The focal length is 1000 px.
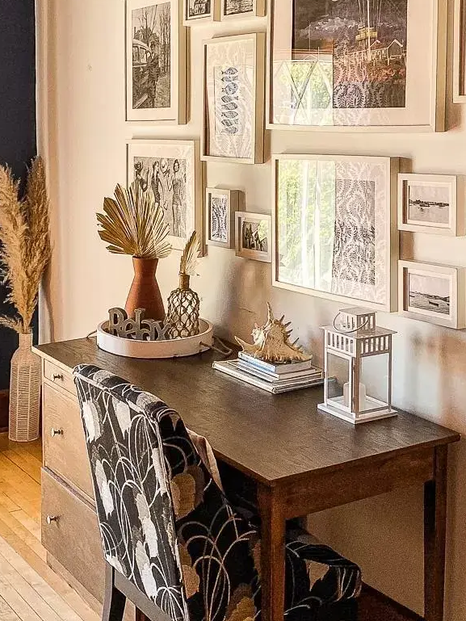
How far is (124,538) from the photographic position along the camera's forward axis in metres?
2.37

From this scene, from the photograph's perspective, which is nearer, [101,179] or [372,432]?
[372,432]

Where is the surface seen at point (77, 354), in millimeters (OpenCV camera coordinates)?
(-499, 142, 3173)

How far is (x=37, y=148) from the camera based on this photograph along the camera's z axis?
14.9 ft

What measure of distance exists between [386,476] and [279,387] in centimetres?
46

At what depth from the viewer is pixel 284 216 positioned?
9.78 feet

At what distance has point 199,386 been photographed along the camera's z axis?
2830 millimetres

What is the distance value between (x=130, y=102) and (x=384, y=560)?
1.91 meters

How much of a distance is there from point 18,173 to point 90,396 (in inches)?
96.4

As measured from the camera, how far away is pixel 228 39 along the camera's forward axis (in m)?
3.14

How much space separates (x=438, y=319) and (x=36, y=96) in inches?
103

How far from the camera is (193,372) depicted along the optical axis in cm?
297

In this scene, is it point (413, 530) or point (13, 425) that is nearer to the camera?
point (413, 530)

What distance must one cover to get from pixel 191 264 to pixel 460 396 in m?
1.18

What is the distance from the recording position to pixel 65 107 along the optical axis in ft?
14.1

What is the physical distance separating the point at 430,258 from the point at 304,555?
799 mm

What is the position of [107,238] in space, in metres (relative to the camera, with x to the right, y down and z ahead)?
(-0.43, -0.24, 3.35)

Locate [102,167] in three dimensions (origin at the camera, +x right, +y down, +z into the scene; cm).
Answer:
(-53, -59, 405)

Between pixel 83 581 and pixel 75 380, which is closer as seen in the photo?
pixel 75 380

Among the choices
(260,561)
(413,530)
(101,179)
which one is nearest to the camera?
(260,561)

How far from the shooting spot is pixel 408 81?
2.51 metres

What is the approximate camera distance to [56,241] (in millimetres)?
4471

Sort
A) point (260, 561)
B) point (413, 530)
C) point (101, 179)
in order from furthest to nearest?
point (101, 179), point (413, 530), point (260, 561)
